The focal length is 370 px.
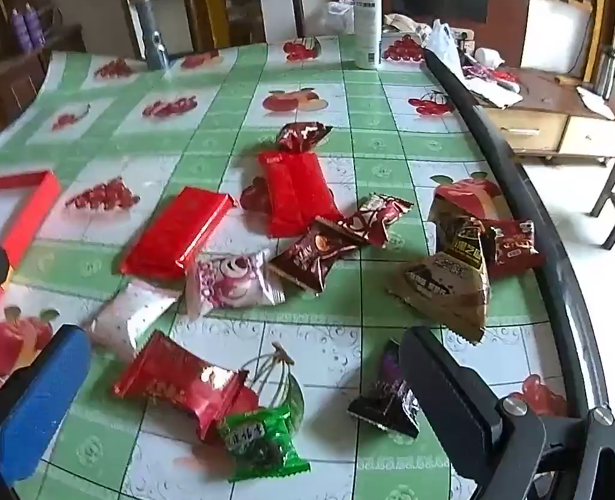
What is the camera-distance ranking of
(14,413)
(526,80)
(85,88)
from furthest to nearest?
(526,80), (85,88), (14,413)

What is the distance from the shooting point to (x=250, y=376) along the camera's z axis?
0.228 m

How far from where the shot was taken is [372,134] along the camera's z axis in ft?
1.371

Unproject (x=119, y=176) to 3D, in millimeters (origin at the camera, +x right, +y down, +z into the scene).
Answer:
(-213, -83, 377)

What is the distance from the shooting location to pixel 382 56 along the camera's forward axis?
0.584 m

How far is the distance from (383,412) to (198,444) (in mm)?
111

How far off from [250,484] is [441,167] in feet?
1.111

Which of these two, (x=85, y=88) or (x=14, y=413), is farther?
(x=85, y=88)

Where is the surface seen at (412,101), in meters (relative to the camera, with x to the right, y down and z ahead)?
(0.154, -0.203, 0.476)

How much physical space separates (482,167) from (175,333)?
345 millimetres

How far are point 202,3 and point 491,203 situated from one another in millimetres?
1492

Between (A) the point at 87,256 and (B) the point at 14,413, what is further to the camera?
(A) the point at 87,256

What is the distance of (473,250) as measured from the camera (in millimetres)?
232

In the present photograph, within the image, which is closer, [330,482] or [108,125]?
[330,482]

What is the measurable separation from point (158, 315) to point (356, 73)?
0.483 m

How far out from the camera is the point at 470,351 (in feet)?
0.772

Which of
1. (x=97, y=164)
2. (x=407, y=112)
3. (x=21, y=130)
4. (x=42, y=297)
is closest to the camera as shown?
(x=42, y=297)

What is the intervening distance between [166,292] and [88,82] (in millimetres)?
604

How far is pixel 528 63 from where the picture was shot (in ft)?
5.219

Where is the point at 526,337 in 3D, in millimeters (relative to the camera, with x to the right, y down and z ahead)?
(166, 67, 238)

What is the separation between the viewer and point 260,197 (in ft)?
1.134

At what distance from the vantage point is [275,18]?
56.54 inches

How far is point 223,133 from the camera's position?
42.8 cm
